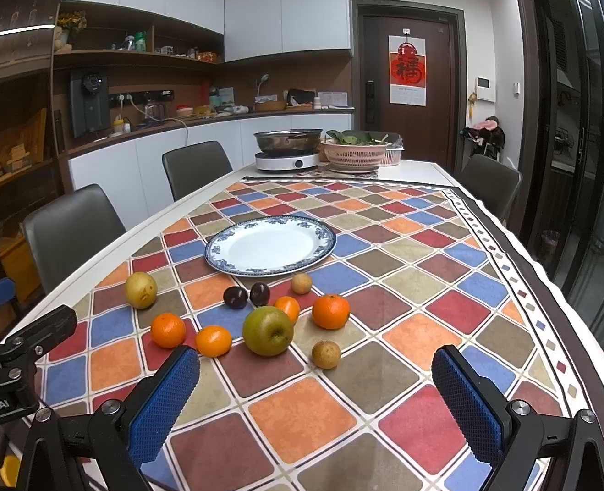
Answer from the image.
How far do you reckon the plate at (324, 240) is from the spot at pixel (314, 396) in cm? Leave out the unit.
28.0
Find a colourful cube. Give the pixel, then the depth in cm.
colourful cube not found
